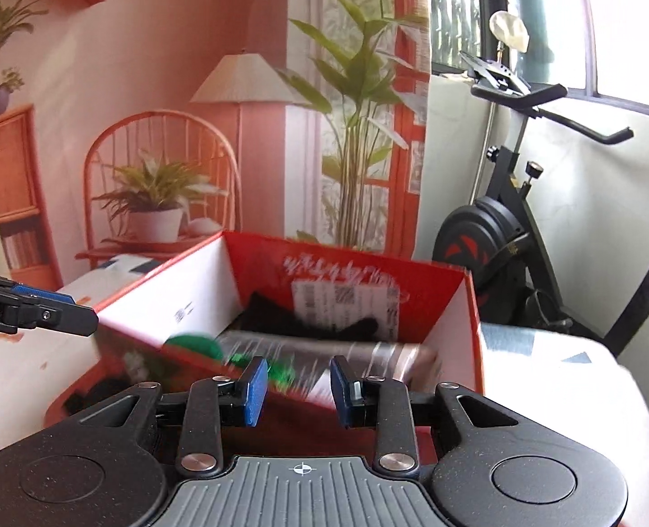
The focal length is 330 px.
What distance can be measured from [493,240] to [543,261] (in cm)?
19.8

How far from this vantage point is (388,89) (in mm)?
830

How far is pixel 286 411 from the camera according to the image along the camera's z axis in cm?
18.9

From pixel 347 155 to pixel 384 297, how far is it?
1.914 feet

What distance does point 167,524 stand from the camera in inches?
1.40

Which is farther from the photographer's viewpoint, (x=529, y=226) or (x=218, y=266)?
(x=529, y=226)

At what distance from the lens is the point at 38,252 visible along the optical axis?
0.733 meters

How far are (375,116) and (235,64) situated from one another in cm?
39.3

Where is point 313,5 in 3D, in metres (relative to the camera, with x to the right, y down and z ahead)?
(-0.012, -0.677, 0.686)

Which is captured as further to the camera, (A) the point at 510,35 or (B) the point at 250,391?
(A) the point at 510,35

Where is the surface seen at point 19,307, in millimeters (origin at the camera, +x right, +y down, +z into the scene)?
(-195, 25, 148)

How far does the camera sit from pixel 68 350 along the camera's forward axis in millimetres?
374

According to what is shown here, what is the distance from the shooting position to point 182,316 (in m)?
0.369

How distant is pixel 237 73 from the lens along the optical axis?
0.723 metres

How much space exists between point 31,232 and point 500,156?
1.472m

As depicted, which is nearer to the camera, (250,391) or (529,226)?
(250,391)

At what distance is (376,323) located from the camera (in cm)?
41.6

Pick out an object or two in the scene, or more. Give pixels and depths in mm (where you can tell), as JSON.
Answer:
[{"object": "exercise bike", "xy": [508, 249], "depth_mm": 923}, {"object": "black glove", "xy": [272, 320], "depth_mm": 461}, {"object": "white printed cloth", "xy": [563, 398], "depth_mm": 340}, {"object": "clear plastic packet", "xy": [337, 353]}, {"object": "red cardboard box", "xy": [472, 312], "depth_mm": 287}]
